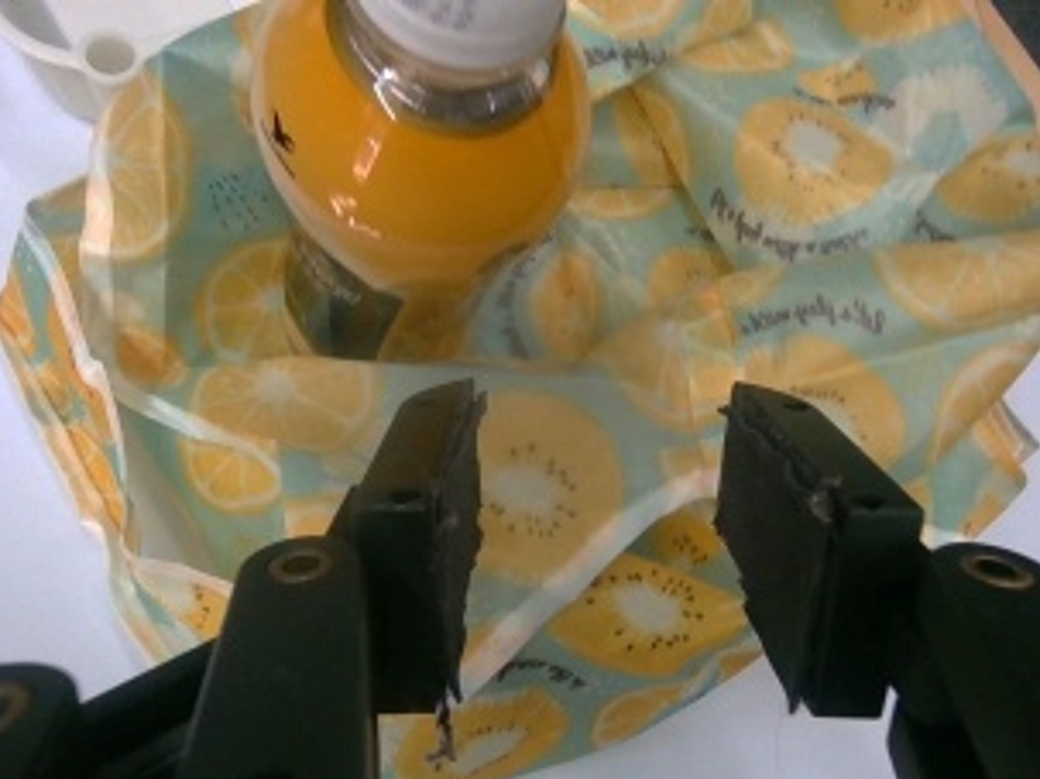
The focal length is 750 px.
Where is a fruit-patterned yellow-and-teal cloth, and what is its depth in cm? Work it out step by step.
Position in the image: (818, 241)
Edge pixels: (94, 525), (1029, 110)
Apparent span = √((1029 − 94)² + (525 − 110)²) = 1023 px
Actual span ≈ 29.6 cm
Depth = focal length × actual span / apparent span = 750 × 29.6 / 1023 = 21.7 cm
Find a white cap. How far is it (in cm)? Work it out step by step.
Position in the image: (482, 36)
Edge pixels: (389, 36), (554, 36)
Apparent span = 554 − 389 = 165 px
Actual span ≈ 2.3 cm
Depth = focal length × actual span / apparent span = 750 × 2.3 / 165 = 10.5 cm
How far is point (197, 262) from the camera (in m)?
0.203
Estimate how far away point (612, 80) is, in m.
0.226
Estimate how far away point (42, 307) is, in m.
0.190
